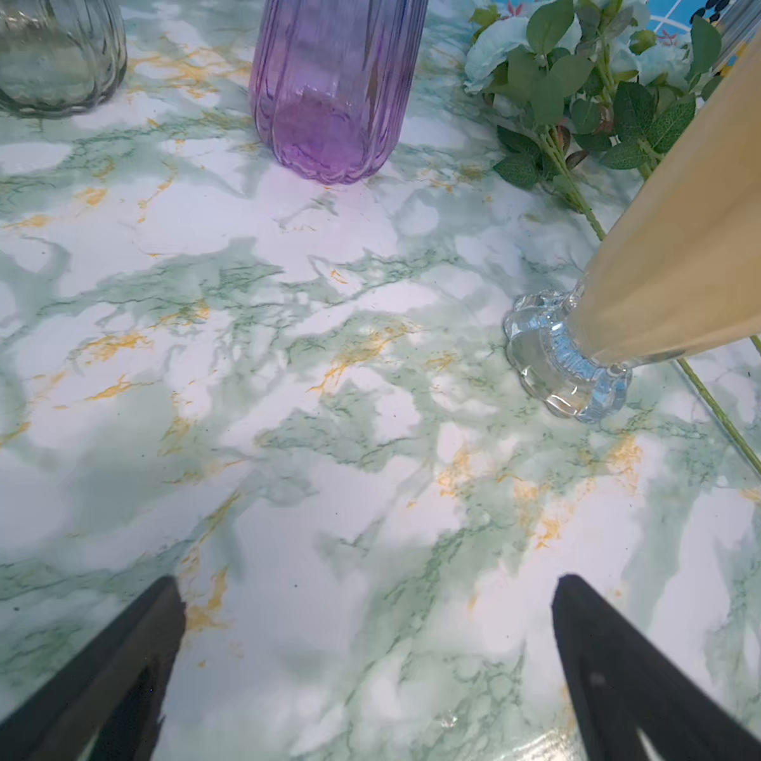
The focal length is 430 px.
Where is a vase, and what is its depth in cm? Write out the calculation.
Location: (333, 65)
Opposite edges: (252, 67), (407, 98)
Apparent size = √((407 − 252)² + (98 − 67)²) = 158 px
Physical size ≈ 9.9 cm
Depth = focal length × physical size ÷ apparent size = 430 × 9.9 ÷ 158 = 26.9 cm
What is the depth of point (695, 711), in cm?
5.7
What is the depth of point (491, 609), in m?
0.207
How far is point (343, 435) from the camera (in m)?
0.224
